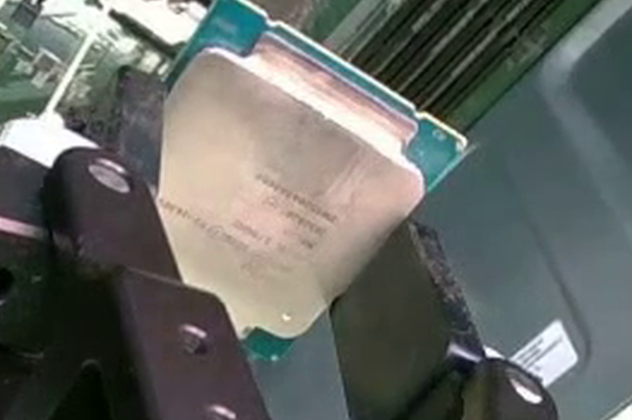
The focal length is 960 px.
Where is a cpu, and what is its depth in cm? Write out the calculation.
Position in the image: (287, 198)
Edge pixels: (164, 114), (375, 248)
Size in the image = √((375 - 164)² + (248 - 114)²) = 250 px
Real size ≈ 4.0 cm
Depth = focal length × real size / size in the image = 960 × 4.0 / 250 = 15.4 cm
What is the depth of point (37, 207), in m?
0.108
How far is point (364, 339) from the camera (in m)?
0.147
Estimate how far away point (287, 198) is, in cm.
14.7
